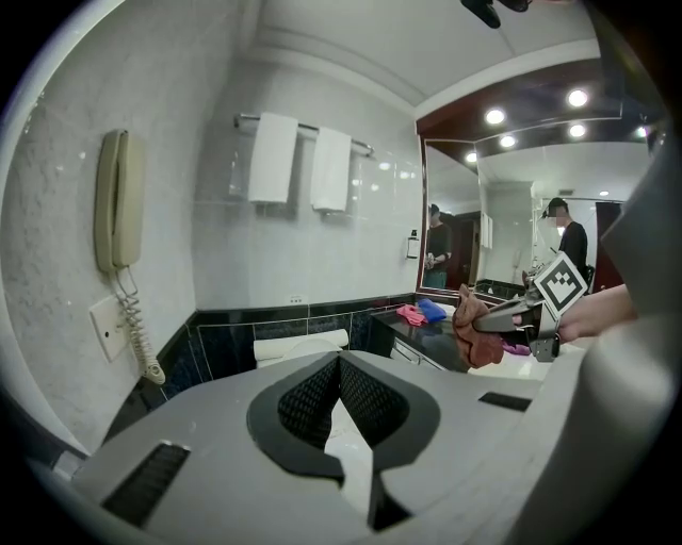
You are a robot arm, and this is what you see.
Which sits in front relative to the camera, the toilet at pixel 304,347 or the cloth at pixel 470,335? Answer in JSON. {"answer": "cloth"}
What's the depth to the spot at 436,244? Report lengths in inches. Answer in JSON. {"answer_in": 37}
Need depth of the spot at 240,219 from the camera. Report lengths in inches. Answer in JSON. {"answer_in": 21}
So how far away from us is the spot at 331,166 in this picture? Report lengths in inches. Answer in JSON. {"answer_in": 22}
Does the camera see the spot at 358,240 at a greater distance than the spot at 263,135? Answer in JSON. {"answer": true}
From the camera's viewpoint, is the spot at 340,247 closer in than the spot at 405,194? Answer in JSON. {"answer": true}
How far apart are the toilet at pixel 304,347 and the cloth at pixel 470,335 in real space, point to point? Report lengths in inches. Answer in JSON. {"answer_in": 18}
